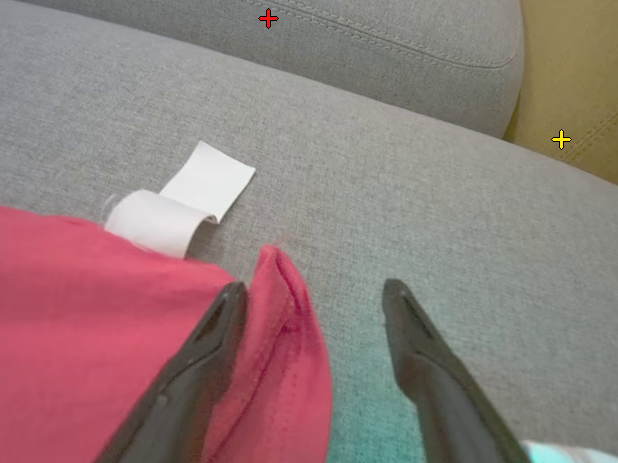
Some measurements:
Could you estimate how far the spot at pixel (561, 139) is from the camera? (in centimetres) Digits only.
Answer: 32.4
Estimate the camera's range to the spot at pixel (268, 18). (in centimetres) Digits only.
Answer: 29.4
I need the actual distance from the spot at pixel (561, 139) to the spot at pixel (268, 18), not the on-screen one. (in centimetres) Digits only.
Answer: 27.1
